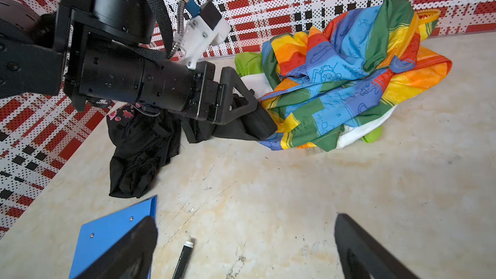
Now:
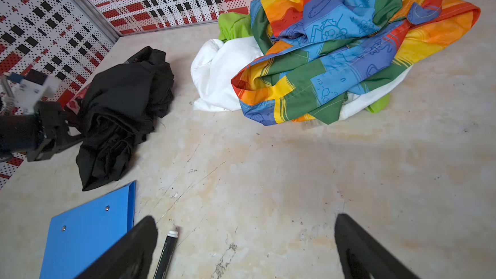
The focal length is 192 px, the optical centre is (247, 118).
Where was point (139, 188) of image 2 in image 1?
[159, 202]
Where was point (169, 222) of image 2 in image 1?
[185, 233]
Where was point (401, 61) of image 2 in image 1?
[388, 101]
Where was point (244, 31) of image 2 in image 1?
[256, 68]
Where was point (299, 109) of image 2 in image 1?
[303, 138]
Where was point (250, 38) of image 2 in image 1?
[262, 75]
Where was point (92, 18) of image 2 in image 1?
hidden
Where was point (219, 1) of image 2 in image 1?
[235, 39]
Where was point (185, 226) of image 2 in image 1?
[199, 238]
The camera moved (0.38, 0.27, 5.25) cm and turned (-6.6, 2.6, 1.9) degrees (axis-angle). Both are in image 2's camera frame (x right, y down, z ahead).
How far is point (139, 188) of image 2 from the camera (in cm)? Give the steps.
Match in image 1: (159, 202)
Lens distortion: small, but non-square pixels can throw off triangulation
Estimated depth ≈ 35.2 cm
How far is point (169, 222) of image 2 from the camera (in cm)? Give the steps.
Match in image 1: (185, 233)
Lens distortion: small, but non-square pixels can throw off triangulation
Estimated depth ≈ 30.3 cm
